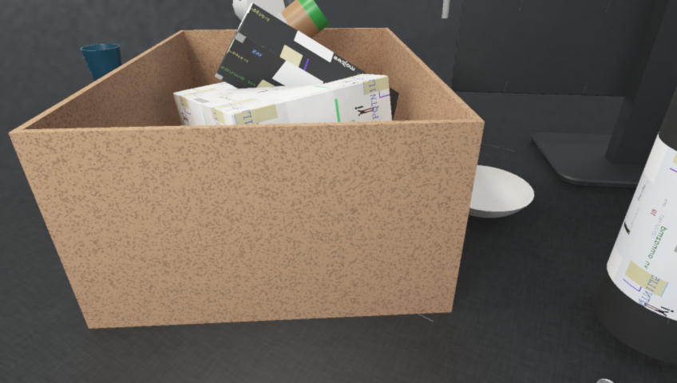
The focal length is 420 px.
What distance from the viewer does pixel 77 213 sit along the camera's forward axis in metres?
0.292

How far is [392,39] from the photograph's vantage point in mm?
560

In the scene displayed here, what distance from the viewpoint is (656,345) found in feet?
1.028

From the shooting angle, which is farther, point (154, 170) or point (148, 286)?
point (148, 286)

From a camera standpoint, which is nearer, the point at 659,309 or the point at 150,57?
the point at 659,309

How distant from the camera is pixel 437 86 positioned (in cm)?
36.0

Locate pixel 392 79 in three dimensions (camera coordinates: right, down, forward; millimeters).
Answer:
(72, -151, 569)

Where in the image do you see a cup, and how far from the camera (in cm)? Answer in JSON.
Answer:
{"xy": [101, 58], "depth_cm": 89.8}

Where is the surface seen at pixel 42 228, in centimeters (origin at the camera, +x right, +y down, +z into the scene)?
(-32.9, 4.1, 47.1)

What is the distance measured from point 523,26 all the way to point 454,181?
1.155 feet

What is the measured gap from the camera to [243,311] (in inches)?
13.61

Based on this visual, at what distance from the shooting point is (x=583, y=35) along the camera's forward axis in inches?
21.12

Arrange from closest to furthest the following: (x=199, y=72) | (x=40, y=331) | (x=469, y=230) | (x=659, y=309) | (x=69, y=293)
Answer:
(x=659, y=309), (x=40, y=331), (x=69, y=293), (x=469, y=230), (x=199, y=72)

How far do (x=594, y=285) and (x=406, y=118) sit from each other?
25.1 cm

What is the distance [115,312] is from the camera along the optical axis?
1.110 feet

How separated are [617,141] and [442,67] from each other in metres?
0.617

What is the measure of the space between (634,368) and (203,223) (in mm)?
331

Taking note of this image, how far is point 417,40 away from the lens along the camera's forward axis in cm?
147.6
